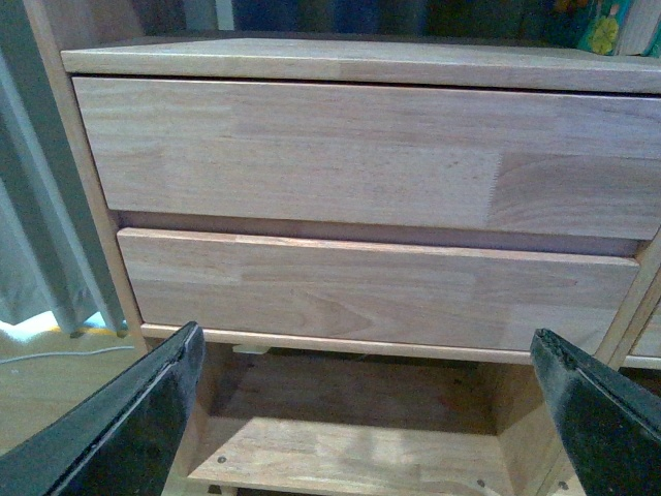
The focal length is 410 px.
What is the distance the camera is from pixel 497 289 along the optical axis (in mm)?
438

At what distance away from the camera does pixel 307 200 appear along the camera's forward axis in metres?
0.402

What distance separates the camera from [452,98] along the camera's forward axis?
0.340 meters

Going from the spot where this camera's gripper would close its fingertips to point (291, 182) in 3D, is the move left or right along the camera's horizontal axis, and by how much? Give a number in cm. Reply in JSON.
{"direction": "left", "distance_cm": 4.5}

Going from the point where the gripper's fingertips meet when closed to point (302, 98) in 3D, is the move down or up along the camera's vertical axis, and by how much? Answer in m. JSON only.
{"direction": "up", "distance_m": 0.153}

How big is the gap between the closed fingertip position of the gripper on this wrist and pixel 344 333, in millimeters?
393

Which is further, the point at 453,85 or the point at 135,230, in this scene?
the point at 135,230

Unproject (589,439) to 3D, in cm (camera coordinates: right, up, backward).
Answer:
(5.2, -3.7, -8.2)

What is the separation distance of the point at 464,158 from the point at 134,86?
0.297 meters

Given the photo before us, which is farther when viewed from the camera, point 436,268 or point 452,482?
point 452,482

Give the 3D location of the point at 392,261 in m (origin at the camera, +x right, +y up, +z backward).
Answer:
(0.065, -0.008, -0.429)

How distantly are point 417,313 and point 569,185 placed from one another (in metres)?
0.198

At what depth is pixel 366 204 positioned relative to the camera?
0.398 m

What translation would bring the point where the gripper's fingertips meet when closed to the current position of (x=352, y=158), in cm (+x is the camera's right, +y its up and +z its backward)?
(1.2, 10.8, -27.3)

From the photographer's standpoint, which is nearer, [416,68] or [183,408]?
[183,408]

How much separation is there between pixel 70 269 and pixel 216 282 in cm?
80.5

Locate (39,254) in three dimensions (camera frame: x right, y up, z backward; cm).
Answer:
(-69.8, -0.1, -98.2)

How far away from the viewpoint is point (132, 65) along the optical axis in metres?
0.351

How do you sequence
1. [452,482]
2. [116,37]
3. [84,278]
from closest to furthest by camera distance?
[116,37] → [452,482] → [84,278]

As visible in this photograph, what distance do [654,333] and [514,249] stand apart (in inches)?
8.22

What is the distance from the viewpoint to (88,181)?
414 millimetres

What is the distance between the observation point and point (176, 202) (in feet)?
1.364

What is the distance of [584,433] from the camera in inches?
3.27

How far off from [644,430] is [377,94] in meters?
0.319

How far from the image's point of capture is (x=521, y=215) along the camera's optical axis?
1.285 ft

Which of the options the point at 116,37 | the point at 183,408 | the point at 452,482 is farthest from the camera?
the point at 452,482

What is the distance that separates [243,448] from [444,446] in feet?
1.177
